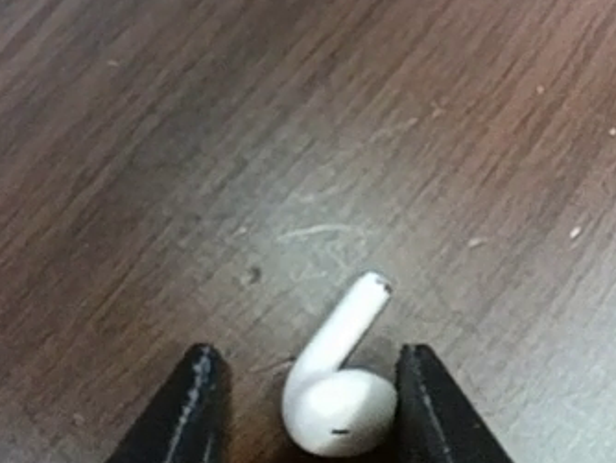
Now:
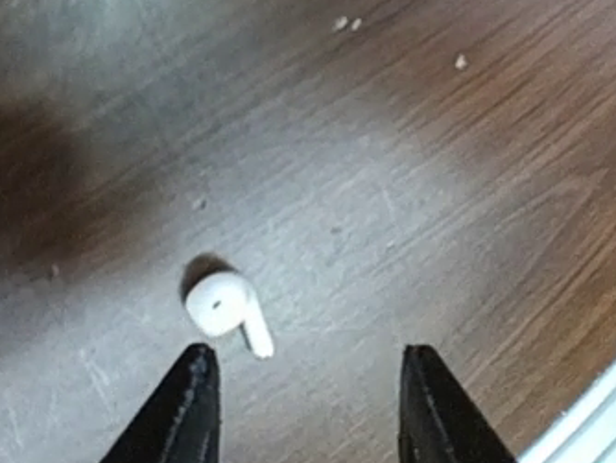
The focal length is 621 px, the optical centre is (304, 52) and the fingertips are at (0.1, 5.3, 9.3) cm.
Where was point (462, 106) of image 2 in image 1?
[574, 16]
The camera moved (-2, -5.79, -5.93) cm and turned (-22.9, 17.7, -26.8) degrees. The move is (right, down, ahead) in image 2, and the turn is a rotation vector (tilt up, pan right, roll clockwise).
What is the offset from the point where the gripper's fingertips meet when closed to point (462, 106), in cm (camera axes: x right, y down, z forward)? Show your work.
In image 1: (574, 16)
Lens distortion: large, but it mostly cancels out here
With the camera's turn undone = (574, 16) rotated by (22.9, -17.7, 26.8) degrees = (427, -145)
Shift in y = -145 - 106 = -251 px
Pixels from centre = -145 - 52 = -197 px
Depth = (focal length × move down - pixels from centre × move ahead) / shift = (621 × (-5.79) - (-197) × (-5.93)) / (-251) = (-3595.59 - 1168.21) / (-251) = -4763.8 / (-251) = 19.0 cm
Right of the camera = (x - centre x) × depth / focal length = (462 - 304) × 19.0 / 621 = 4.8 cm
Down from the camera = (y - centre y) × depth / focal length = (106 - 52) × 19.0 / 621 = 1.7 cm
From the fingertips = (right, down, depth) - fingertips = (4.8, 1.7, 19.0) - (0.1, 5.3, 9.3) = (4.7, -3.6, 9.7) cm
Would closing now pinch that exact spot? no
